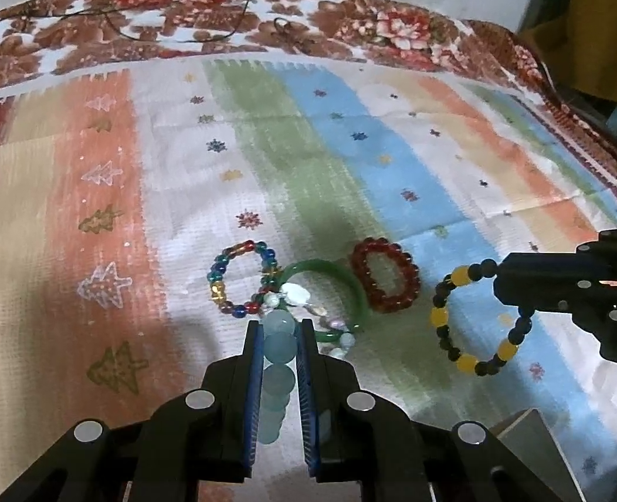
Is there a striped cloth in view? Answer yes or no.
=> yes
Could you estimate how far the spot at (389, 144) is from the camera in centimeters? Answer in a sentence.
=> It's about 46.2 cm away.
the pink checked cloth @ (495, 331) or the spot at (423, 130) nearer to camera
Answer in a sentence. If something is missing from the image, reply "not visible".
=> not visible
